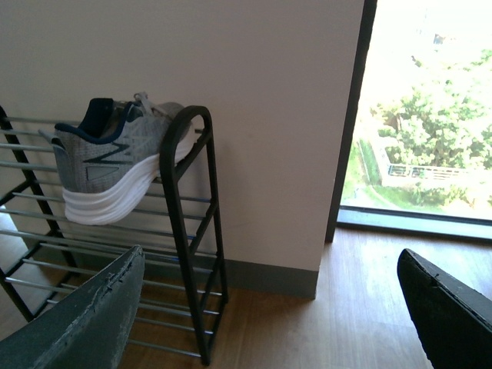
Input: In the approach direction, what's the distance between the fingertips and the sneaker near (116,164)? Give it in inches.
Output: 10.2 in.
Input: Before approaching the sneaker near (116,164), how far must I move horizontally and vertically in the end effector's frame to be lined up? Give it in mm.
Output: 167 mm to the left; 92 mm down.
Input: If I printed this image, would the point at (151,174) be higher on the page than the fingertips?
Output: Yes.
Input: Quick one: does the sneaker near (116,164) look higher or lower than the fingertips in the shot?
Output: Higher.
